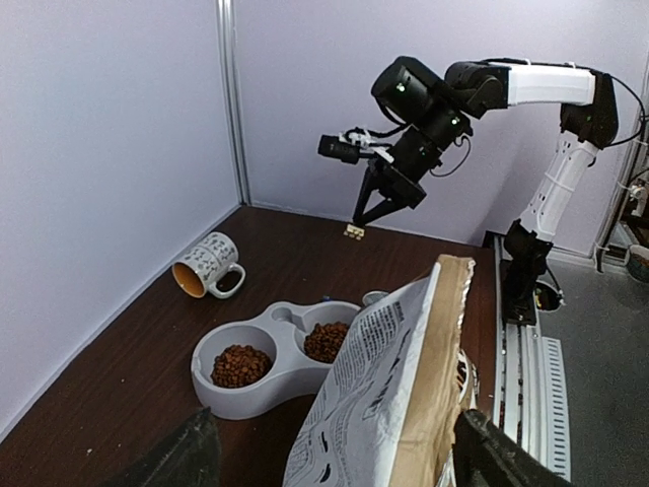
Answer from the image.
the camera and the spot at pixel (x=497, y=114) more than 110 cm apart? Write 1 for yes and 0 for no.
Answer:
0
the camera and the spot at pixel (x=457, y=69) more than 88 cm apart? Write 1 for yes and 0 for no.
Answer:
0
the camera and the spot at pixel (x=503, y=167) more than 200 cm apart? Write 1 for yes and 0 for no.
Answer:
0
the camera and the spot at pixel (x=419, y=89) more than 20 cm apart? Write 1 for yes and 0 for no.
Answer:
1
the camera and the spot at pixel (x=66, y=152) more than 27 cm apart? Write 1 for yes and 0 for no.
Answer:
1
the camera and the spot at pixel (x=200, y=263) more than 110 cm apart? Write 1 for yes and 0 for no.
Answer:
0
